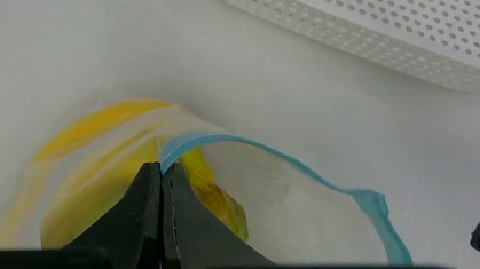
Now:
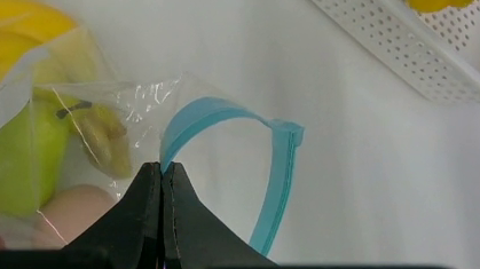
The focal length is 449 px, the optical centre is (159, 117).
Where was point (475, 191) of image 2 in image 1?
out of view
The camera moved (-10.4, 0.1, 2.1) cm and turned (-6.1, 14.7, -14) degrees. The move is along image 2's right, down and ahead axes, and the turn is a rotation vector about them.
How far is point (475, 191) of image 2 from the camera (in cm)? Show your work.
Match in image 1: out of view, so can't triangulate
Estimated depth: about 45.5 cm
